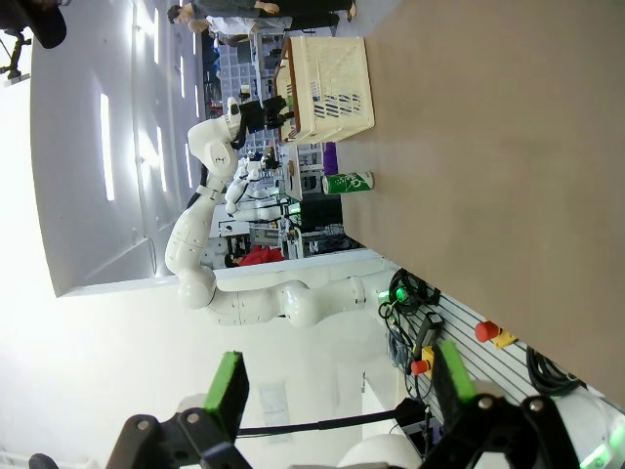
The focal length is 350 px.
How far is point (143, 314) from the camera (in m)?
1.919
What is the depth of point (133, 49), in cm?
355.7
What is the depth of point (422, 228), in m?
0.711
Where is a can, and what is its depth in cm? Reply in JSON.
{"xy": [353, 181], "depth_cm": 93.8}
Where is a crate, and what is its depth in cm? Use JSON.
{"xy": [322, 73], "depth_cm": 81.8}
